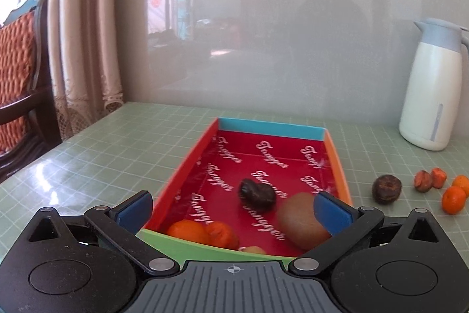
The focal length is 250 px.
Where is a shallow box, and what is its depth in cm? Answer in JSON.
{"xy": [337, 166], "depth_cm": 25.9}
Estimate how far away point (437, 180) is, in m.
0.281
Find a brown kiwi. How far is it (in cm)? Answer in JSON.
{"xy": [302, 221], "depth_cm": 20.6}
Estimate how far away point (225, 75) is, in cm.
59.4
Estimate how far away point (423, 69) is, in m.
0.366
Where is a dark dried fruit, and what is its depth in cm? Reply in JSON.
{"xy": [256, 193], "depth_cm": 25.0}
